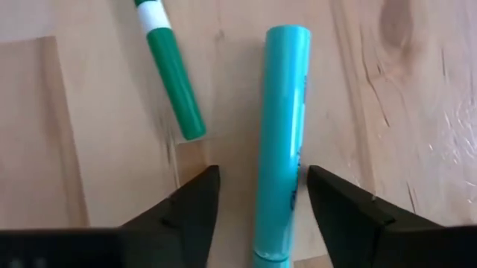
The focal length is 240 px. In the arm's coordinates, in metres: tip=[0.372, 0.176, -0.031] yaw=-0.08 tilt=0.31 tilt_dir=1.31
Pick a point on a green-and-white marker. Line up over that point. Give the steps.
Green-and-white marker: pixel (171, 71)
Going straight down, the gripper lands at: (265, 174)
Gap right in the image: about -0.035 m
Gap up in the image: about 0.040 m
Image right, in the arm's axes = (cos(yaw), sin(yaw)) = (cos(-0.08), sin(-0.08)) = (0.997, -0.080)
Image up, in the arm's axes = (-sin(yaw), cos(yaw)) = (0.080, 0.997)
Move = gap right * image right + gap up * image up = -0.035 * (0.997, -0.080) + 0.040 * (0.080, 0.997) = (-0.032, 0.043) m
Target = tip + move = (0.372, 0.176) + (-0.032, 0.043) = (0.340, 0.219) m
Length of the move = sqrt((-0.032)^2 + 0.043^2) = 0.054 m
Lined up already (within 0.02 m)? 0.054 >= 0.02, so no
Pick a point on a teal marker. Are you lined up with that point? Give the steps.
Teal marker: pixel (279, 141)
Going straight down, the gripper lands at: (265, 174)
Gap right in the image: about -0.001 m
Gap up in the image: about 0.018 m
Image right, in the arm's axes = (cos(yaw), sin(yaw)) = (cos(-0.08), sin(-0.08)) = (0.997, -0.080)
Image up, in the arm's axes = (-sin(yaw), cos(yaw)) = (0.080, 0.997)
Move = gap right * image right + gap up * image up = -0.001 * (0.997, -0.080) + 0.018 * (0.080, 0.997) = (0.000, 0.018) m
Target = tip + move = (0.372, 0.176) + (0.000, 0.018) = (0.372, 0.194) m
Length of the move = sqrt(0.000^2 + 0.018^2) = 0.018 m
Lined up (within 0.02 m)? 0.018 < 0.02, so yes
